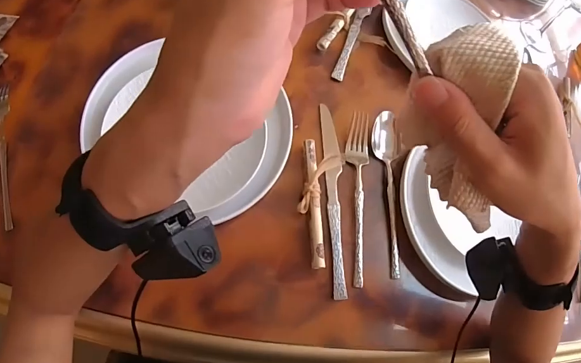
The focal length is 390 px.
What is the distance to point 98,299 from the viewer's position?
35.0 cm

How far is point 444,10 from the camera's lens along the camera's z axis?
1.709 feet

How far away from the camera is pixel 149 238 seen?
214 millimetres

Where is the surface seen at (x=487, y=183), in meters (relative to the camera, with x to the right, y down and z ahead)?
(0.101, 0.001, 0.182)

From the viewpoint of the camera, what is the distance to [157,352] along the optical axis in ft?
1.177

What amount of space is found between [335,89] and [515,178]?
1.075 feet

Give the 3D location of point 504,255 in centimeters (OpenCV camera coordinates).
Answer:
(17.0, 5.9, 27.5)

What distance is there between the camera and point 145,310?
0.355 meters

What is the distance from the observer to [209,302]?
36.4cm

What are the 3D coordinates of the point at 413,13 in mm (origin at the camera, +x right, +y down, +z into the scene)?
(176, -244, 508)

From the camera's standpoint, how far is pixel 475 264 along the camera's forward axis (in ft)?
0.918

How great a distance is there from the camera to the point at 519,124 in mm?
168

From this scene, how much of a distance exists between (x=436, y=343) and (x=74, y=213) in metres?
0.389

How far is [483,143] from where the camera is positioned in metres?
0.175
